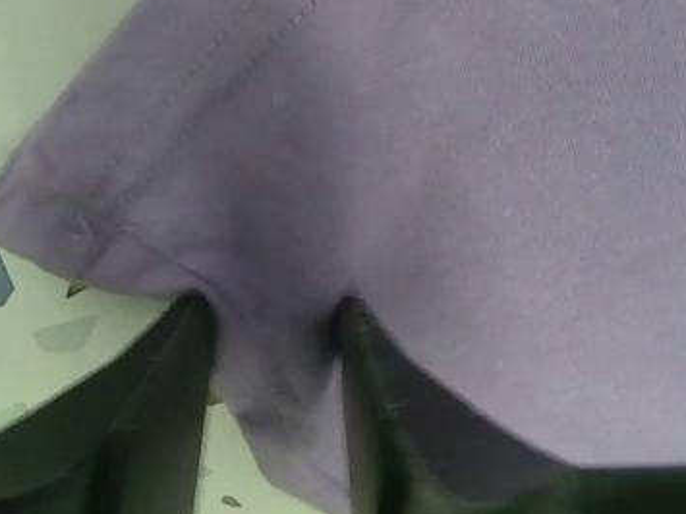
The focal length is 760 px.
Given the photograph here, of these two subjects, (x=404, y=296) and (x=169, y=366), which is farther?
(x=404, y=296)

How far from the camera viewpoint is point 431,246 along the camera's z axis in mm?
146

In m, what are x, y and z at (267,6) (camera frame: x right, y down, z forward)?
(-0.012, -0.041, 0.120)

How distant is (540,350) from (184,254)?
7.6 centimetres

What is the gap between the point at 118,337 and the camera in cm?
15.4

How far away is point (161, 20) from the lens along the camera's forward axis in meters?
0.12

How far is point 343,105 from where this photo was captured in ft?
0.43

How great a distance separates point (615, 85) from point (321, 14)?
0.172 feet

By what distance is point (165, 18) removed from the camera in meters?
0.12

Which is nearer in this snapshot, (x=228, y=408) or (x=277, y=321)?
(x=228, y=408)

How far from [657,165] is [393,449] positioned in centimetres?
8.5

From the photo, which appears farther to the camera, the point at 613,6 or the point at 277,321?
the point at 277,321

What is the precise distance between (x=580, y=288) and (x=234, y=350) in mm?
75

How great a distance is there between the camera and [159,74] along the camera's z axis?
124 millimetres

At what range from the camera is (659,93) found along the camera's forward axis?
0.13 m

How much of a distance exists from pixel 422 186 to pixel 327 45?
0.105 feet

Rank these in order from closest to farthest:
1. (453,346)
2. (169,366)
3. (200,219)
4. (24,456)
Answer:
(24,456) → (169,366) → (200,219) → (453,346)

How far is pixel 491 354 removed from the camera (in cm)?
16.1

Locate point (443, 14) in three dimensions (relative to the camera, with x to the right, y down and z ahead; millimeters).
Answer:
(17, -40, 122)

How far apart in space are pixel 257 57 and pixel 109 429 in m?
0.07

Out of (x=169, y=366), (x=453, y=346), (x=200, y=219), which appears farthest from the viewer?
(x=453, y=346)

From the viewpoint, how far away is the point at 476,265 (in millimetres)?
149

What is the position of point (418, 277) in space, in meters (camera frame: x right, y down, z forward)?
(0.015, 0.004, 0.150)
